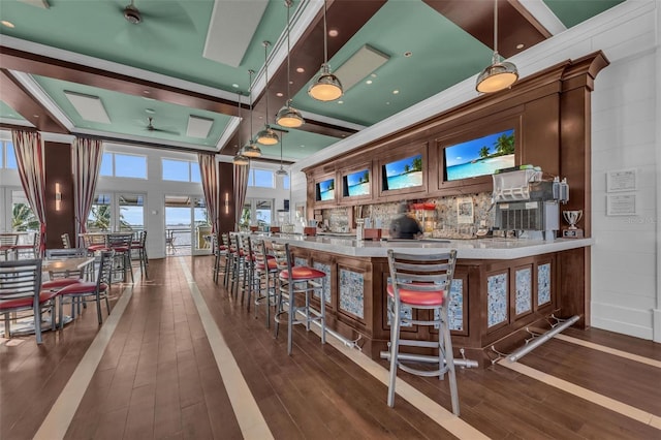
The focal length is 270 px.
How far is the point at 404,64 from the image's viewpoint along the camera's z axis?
14.8ft

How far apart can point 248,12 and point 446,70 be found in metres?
3.30

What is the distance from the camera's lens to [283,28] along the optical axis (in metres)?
3.81

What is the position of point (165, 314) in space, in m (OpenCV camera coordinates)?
(-2.41, 1.38, 3.99)

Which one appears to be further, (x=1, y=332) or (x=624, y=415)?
(x=1, y=332)

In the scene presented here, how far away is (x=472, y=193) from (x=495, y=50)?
90.8 inches

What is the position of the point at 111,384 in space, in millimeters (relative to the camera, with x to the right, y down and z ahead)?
(-1821, 1367, 2264)

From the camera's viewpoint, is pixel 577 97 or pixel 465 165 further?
pixel 465 165

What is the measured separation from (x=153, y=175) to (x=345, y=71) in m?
8.79

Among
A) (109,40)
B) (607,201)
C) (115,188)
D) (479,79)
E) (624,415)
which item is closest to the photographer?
(624,415)

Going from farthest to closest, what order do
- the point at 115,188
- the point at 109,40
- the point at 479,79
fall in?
the point at 115,188 > the point at 109,40 > the point at 479,79

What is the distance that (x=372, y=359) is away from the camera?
2.64m

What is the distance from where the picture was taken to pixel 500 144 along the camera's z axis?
13.3 ft

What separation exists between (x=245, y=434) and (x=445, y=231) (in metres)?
4.41

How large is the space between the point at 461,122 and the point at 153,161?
407 inches

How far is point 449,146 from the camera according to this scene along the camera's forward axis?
4.71 m

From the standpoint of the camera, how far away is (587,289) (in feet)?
11.2

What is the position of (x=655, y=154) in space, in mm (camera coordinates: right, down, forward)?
(3576, -722, 3004)

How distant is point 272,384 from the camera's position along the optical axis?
2244 millimetres

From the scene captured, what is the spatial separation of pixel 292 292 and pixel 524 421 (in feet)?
6.99

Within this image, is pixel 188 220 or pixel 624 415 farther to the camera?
pixel 188 220

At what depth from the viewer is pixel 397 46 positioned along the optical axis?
4.04 metres

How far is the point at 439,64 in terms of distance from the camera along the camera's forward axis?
14.8ft
